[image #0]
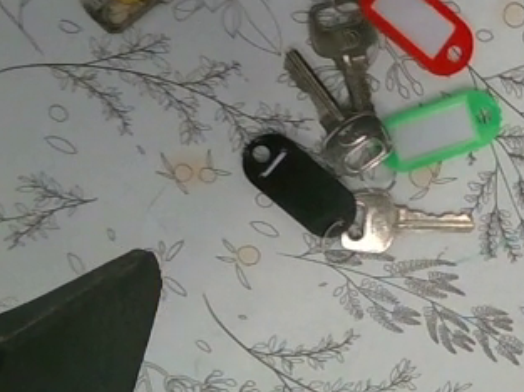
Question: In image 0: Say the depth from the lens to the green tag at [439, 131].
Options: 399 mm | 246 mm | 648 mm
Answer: 246 mm

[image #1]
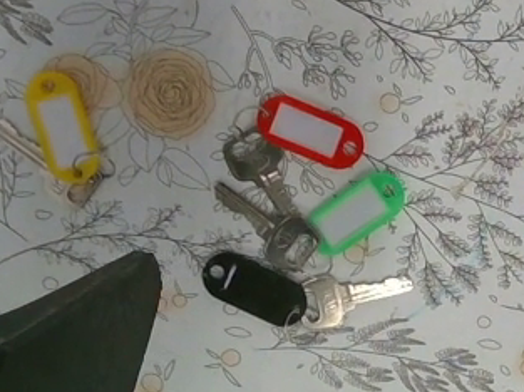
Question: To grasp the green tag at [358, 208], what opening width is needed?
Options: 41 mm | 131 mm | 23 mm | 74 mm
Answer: 23 mm

